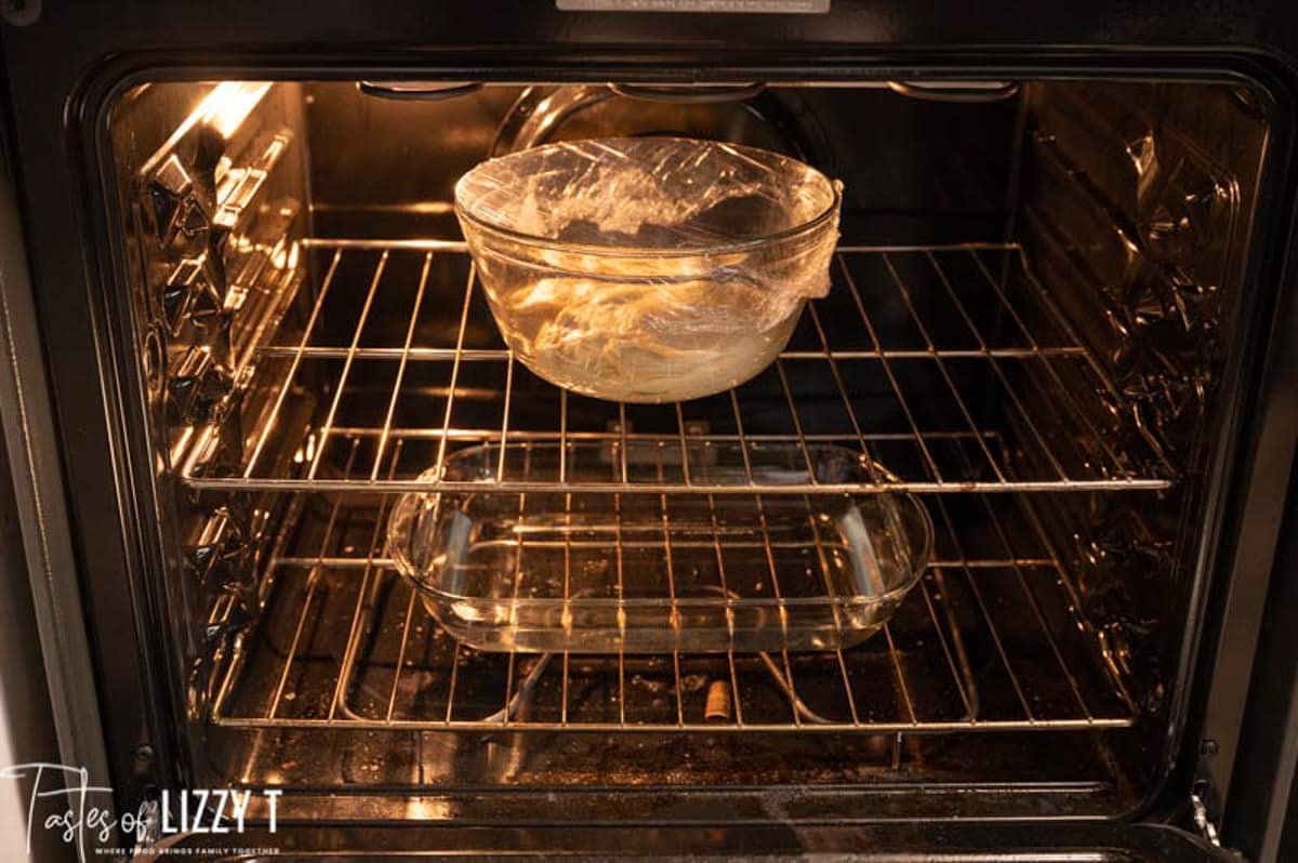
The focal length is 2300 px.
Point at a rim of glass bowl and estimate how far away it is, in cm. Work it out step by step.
Pixel: (658, 252)
Endpoints: (459, 215), (837, 208)
Apparent size = √((837 - 459)² + (215 - 208)²) = 378 px
Actual size ≈ 22.1 cm
Distance from the camera = focal length · actual size / apparent size = 2300 · 22.1 / 378 = 134.5 cm
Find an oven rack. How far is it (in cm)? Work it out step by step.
Pixel: (786, 402)
Endpoints: (195, 441), (1114, 387)
Apparent size = √((1114 - 195)² + (441 - 387)²) = 921 px
Actual size ≈ 64.7 cm
Distance from the camera = focal length · actual size / apparent size = 2300 · 64.7 / 921 = 161.6 cm
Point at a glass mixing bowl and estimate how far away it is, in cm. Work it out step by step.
Pixel: (648, 260)
Endpoints: (474, 257), (830, 262)
Apparent size = √((830 - 474)² + (262 - 257)²) = 356 px
Actual size ≈ 21.3 cm
Distance from the camera = focal length · actual size / apparent size = 2300 · 21.3 / 356 = 137.6 cm
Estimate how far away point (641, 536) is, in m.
1.609
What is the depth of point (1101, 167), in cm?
145.0
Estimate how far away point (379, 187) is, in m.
1.572
